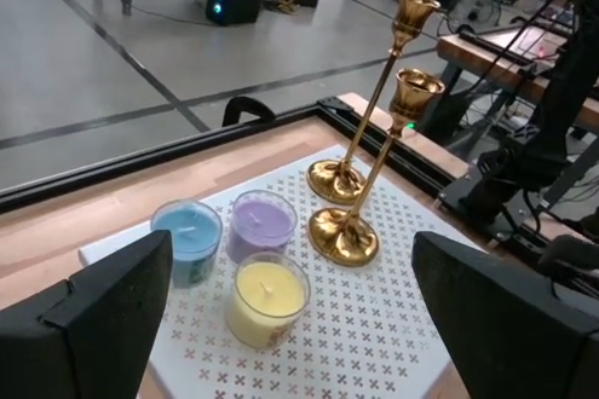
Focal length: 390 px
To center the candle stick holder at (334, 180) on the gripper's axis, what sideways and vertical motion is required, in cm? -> It's 7.0 cm right and 8.0 cm down in the gripper's frame.
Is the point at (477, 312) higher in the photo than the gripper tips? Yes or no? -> No.
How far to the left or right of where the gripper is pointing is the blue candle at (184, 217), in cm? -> Something like 6.3 cm left.
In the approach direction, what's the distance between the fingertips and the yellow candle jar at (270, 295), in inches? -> Something like 4.5 in.
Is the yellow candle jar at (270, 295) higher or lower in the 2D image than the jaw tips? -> In the 2D image, the yellow candle jar at (270, 295) appears lower than the jaw tips.
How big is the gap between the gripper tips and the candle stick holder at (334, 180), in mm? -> approx 307 mm
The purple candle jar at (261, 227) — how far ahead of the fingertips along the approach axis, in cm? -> 17.5 cm.
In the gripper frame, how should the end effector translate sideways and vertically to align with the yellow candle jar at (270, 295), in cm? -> Aligning the claw with the yellow candle jar at (270, 295) in the gripper's own frame takes 0.1 cm left and 9.7 cm down.
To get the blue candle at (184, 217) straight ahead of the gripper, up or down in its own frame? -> To aim directly at the blue candle at (184, 217), the end effector must shift, in its own frame, down.
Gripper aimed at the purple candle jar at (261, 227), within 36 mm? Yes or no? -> No.
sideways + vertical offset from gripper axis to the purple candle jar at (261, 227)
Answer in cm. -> To line the gripper up with the purple candle jar at (261, 227) in its own frame, it should move 0.6 cm left and 7.8 cm down.
